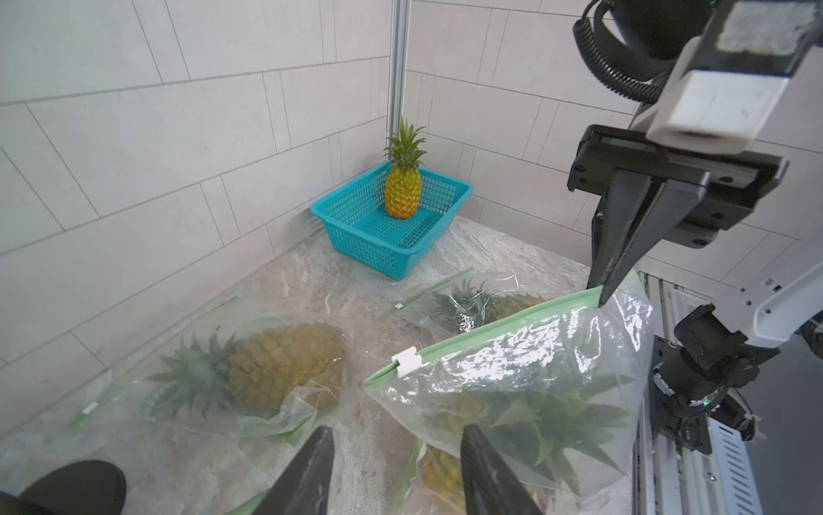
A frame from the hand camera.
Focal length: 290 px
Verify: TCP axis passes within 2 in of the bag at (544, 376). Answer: no
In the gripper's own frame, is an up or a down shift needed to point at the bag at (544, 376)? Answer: down
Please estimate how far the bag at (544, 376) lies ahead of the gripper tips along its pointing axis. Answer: about 3.0 in
